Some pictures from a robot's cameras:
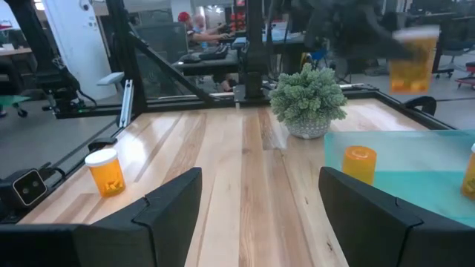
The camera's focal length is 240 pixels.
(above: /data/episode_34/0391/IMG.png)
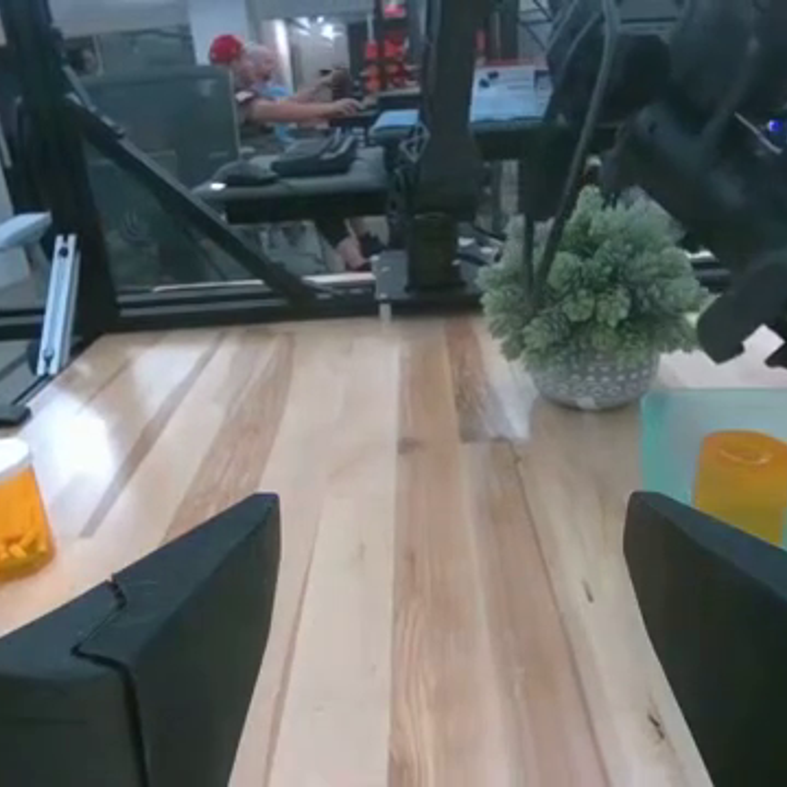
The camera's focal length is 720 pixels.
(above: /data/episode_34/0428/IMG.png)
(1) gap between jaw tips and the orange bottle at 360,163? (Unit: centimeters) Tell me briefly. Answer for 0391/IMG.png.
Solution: I estimate 24.8 centimeters.
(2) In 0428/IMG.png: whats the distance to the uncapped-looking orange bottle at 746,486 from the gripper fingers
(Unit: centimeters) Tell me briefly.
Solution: It's 24.9 centimeters.
